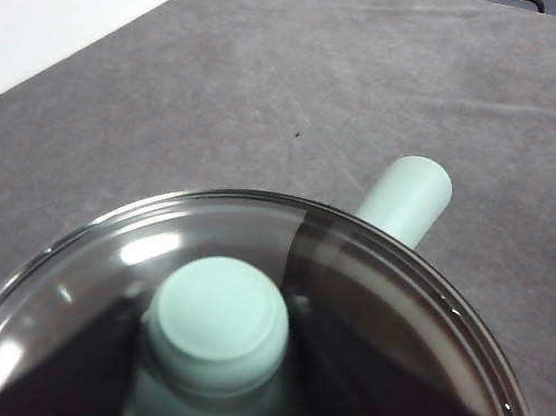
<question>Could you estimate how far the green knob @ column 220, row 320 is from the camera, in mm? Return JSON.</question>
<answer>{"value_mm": 104}</answer>
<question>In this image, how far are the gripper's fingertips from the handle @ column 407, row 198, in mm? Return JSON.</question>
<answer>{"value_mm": 131}</answer>
